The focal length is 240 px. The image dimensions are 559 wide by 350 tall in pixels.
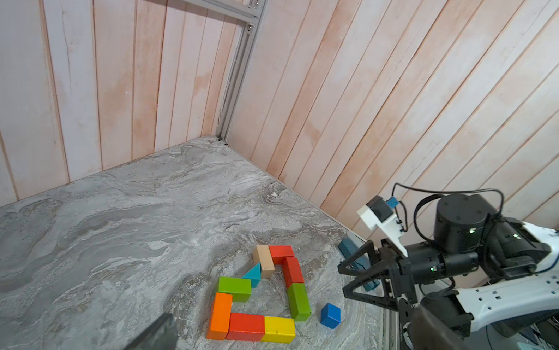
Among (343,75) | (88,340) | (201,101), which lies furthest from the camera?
(201,101)

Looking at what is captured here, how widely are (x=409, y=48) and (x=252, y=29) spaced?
44.0cm

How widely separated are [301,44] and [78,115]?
559 mm

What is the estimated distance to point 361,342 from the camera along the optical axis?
47.2 cm

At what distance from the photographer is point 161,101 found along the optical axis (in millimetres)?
608

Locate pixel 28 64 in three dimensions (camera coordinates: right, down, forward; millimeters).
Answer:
(-354, -146, 365)

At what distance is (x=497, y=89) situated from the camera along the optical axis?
1.833 feet

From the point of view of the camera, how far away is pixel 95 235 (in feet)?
1.429

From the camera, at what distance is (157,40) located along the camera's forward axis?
20.52 inches

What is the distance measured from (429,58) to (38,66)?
30.76 inches

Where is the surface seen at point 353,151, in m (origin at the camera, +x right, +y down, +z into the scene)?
(0.239, -0.070, 0.750)

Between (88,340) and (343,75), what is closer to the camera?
(88,340)

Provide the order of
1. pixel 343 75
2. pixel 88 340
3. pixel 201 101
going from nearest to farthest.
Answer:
pixel 88 340 → pixel 343 75 → pixel 201 101

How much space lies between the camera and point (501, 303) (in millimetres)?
398

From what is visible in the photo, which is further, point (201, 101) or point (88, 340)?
point (201, 101)

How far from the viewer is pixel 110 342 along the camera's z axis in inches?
13.08

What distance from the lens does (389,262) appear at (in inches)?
13.12

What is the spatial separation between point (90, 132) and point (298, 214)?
0.514m

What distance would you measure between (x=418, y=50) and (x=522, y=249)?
0.492 metres

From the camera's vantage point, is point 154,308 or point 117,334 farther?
point 154,308

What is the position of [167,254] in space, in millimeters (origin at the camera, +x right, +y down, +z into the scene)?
(-210, 142, 458)

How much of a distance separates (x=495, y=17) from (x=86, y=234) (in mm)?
939

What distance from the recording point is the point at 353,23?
0.638 m
